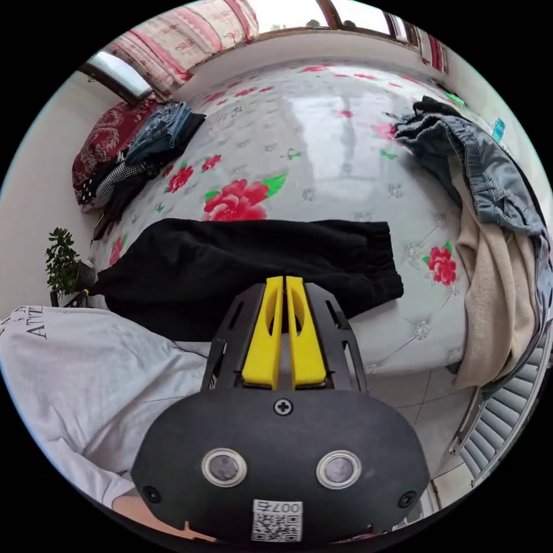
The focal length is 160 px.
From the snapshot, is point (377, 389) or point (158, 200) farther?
point (158, 200)

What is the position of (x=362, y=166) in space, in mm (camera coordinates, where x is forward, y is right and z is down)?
(405, 269, -376)

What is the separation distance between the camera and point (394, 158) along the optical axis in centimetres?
37.6

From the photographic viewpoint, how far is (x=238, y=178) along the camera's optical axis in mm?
535

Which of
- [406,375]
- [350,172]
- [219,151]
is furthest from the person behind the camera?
[219,151]

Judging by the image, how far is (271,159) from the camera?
1.667 feet

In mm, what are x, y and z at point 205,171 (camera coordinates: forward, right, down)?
(614, -348, -522)

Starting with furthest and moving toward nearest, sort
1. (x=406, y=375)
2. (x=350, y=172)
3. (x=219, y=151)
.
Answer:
(x=219, y=151) > (x=350, y=172) > (x=406, y=375)

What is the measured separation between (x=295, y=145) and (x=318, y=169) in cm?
17.7

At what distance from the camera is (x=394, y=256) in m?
0.351

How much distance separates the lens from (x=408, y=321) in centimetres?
31.4

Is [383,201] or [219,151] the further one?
[219,151]

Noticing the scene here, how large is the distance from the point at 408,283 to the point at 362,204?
9.76 inches

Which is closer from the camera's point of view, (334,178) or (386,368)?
(386,368)

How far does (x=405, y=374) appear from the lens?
0.980 ft

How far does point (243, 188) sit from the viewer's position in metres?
0.516

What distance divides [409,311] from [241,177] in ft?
2.286

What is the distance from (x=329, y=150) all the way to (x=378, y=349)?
2.116ft

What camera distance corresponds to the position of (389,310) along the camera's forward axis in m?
0.335

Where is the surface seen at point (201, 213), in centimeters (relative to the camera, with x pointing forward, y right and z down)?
(55.9, -30.2, -27.1)

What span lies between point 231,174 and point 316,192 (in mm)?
363

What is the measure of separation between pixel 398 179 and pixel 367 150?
164 mm

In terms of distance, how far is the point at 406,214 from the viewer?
351 mm
